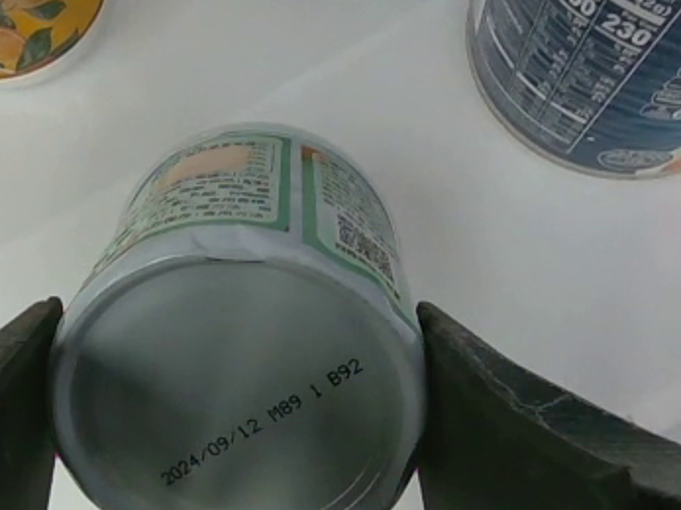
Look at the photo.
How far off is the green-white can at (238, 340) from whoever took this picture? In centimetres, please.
12.0 cm
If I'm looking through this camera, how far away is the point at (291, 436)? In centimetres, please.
12.7 cm
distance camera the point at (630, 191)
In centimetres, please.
21.8 cm
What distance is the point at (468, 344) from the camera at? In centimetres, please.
12.4 cm
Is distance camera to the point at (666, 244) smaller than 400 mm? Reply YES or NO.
YES
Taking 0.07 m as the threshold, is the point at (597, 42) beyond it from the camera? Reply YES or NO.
YES
